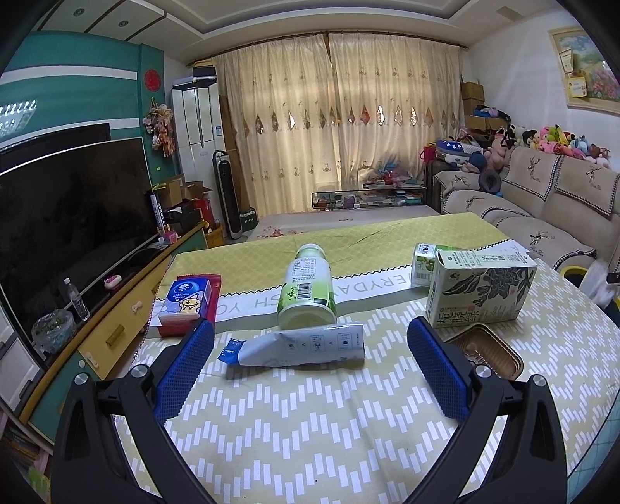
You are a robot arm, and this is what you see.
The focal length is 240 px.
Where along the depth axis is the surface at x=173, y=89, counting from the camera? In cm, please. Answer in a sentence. The camera is separated from the surface at x=173, y=89 by 172.2cm.
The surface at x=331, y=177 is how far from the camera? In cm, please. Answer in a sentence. Looking through the camera, the surface at x=331, y=177 is about 280.6cm away.
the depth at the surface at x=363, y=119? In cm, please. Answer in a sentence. The range from the camera to the surface at x=363, y=119 is 241.6cm.
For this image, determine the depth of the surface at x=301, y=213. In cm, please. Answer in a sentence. Measured from the camera, the surface at x=301, y=213 is 262.7cm away.
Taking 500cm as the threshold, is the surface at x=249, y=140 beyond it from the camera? no
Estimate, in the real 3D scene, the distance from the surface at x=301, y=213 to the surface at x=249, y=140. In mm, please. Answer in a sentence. From the surface at x=301, y=213 to the surface at x=249, y=140 it is 1089mm.
